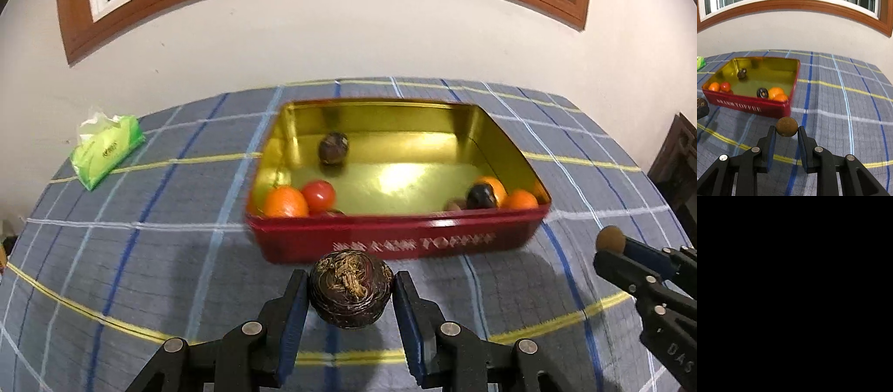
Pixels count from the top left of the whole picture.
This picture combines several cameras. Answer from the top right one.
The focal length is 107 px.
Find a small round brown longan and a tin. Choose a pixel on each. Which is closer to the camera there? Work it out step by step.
Small round brown longan: at (786, 126), depth ≈ 11.2 cm
Tin: at (752, 106), depth ≈ 20.1 cm
Comparison: 11.2 < 20.1
Answer: small round brown longan
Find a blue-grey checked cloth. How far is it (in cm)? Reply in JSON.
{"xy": [857, 105], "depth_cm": 23.3}
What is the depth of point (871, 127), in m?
0.186
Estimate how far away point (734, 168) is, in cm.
6.2
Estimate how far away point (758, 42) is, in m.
0.580
